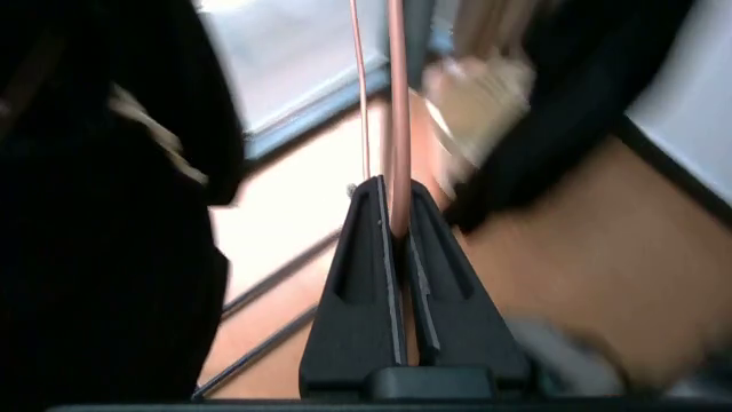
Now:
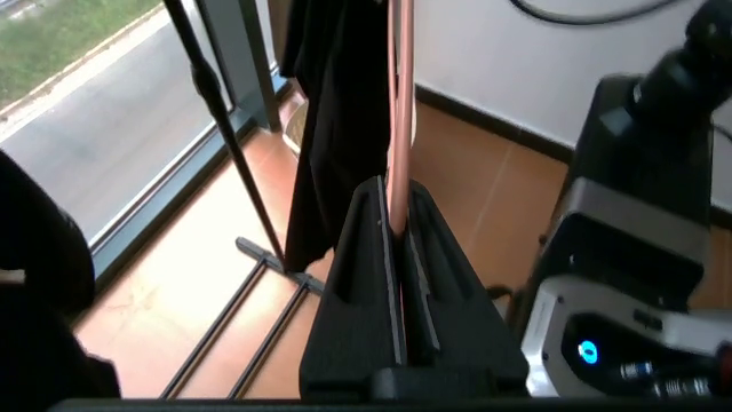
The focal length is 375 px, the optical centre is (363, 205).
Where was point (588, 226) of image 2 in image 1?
out of view
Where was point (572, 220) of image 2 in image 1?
out of view
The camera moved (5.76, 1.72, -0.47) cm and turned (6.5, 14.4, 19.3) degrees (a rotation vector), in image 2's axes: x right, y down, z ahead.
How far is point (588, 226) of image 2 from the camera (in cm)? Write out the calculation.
In image 1: out of view, so can't triangulate
Estimated depth ≈ 39.7 cm
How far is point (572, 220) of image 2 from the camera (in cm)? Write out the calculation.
In image 1: out of view, so can't triangulate
Estimated depth ≈ 40.2 cm
